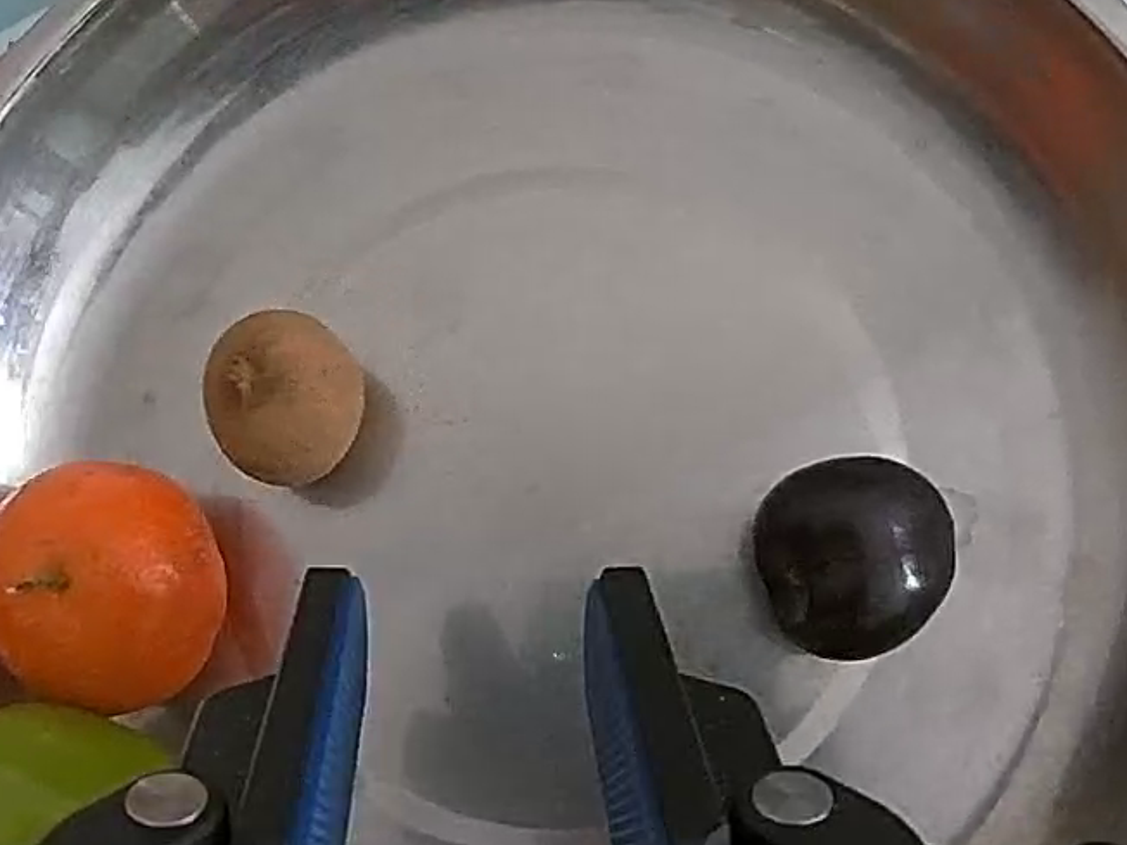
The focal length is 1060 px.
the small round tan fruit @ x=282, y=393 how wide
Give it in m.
Approximately 0.025m.

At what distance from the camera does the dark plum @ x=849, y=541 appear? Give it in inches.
I'd estimate 5.4in.

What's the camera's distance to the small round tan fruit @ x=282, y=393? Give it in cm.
Roughly 16.0cm.

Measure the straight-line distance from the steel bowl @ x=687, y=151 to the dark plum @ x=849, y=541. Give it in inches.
About 3.0in, straight-line.

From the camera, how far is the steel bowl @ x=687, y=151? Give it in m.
The depth is 0.182m.

